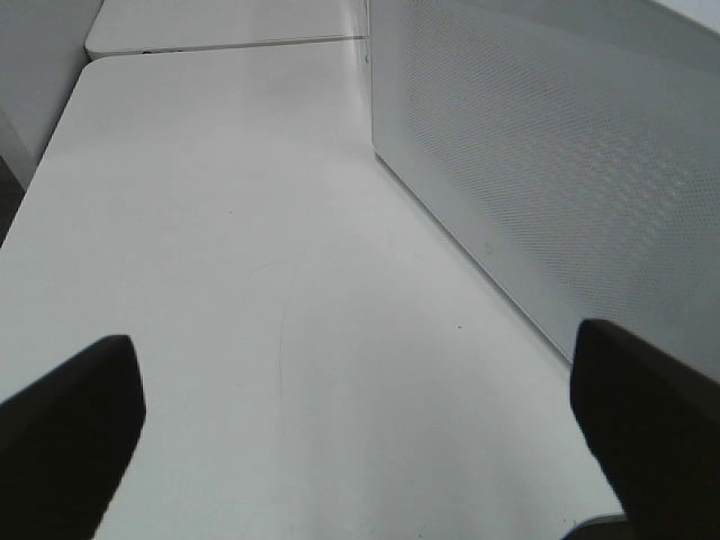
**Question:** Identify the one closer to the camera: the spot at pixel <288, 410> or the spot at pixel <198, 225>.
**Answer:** The spot at pixel <288, 410>.

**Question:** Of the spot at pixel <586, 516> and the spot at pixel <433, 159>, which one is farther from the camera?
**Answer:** The spot at pixel <433, 159>.

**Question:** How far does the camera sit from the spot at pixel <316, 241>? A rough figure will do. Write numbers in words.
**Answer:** Forty-nine centimetres.

